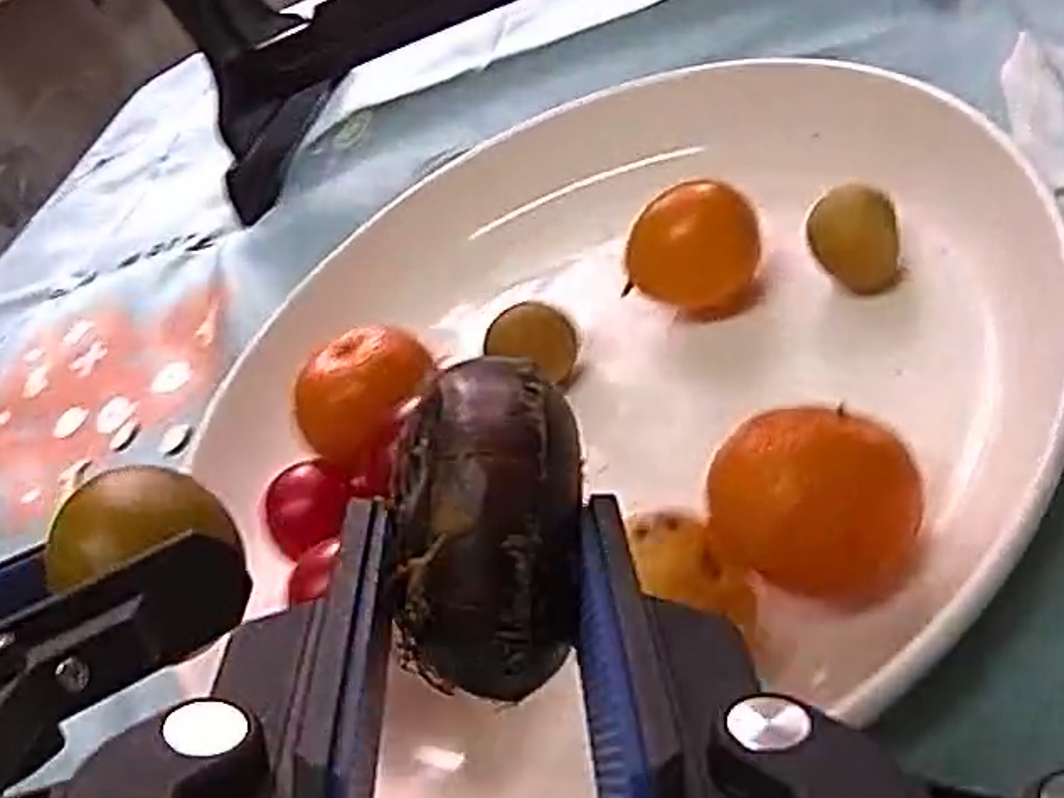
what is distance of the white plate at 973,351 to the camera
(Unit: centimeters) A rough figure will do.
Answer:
The range from the camera to the white plate at 973,351 is 23 centimeters.
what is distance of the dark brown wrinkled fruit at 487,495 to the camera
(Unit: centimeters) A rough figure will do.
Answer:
The range from the camera to the dark brown wrinkled fruit at 487,495 is 11 centimeters.
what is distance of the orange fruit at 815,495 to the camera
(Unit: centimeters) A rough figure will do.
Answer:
The range from the camera to the orange fruit at 815,495 is 19 centimeters.
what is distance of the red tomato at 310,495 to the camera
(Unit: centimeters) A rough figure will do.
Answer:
The range from the camera to the red tomato at 310,495 is 28 centimeters.
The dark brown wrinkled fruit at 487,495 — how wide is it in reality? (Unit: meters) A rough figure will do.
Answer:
The span of the dark brown wrinkled fruit at 487,495 from edge to edge is 0.02 meters.
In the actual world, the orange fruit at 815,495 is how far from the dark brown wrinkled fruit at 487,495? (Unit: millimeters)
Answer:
A string stretched from the orange fruit at 815,495 to the dark brown wrinkled fruit at 487,495 would measure 97 millimeters.
